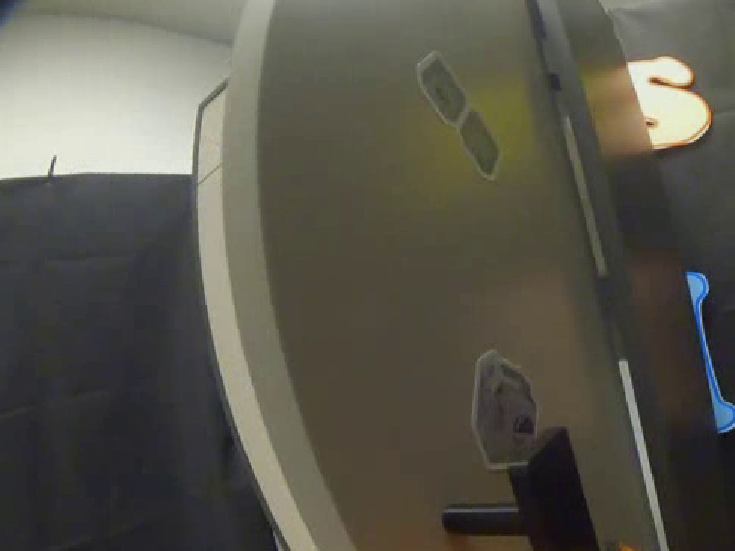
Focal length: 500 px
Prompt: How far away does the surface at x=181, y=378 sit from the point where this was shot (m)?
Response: Somewhere near 1.372 meters.

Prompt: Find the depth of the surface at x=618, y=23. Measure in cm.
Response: Estimated at 81.7 centimeters.

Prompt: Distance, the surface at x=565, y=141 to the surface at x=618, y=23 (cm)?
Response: Close to 81.0 centimeters.

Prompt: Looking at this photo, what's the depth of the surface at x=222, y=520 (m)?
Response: Around 1.266 meters.

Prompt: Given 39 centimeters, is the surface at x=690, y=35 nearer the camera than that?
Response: no

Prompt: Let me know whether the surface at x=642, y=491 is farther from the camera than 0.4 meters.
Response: no

